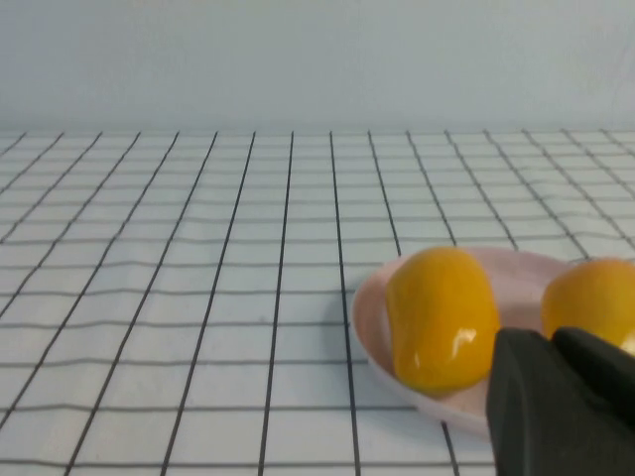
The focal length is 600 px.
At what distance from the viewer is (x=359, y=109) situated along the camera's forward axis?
2.425 feet

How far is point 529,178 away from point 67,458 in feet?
1.561

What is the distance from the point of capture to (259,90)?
731 mm

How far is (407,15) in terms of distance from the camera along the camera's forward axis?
0.678m

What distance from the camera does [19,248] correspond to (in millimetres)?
516

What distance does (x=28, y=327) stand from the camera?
0.417 meters

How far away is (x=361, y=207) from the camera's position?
21.89 inches

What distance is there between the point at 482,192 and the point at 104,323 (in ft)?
1.177

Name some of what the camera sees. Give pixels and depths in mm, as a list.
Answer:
- pink plate [516,271]: 439 mm

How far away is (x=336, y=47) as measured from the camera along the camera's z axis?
2.294ft

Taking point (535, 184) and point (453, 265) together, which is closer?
point (453, 265)

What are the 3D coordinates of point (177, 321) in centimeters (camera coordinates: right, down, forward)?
(-9.5, 5.3, 41.6)

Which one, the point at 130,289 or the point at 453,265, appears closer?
the point at 453,265

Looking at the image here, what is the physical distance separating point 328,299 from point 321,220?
124 millimetres

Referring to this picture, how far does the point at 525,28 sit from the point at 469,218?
0.291 m

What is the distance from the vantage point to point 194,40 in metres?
0.701

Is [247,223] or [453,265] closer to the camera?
[453,265]

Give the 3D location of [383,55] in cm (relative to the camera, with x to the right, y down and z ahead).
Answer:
(8.1, -22.4, 70.3)
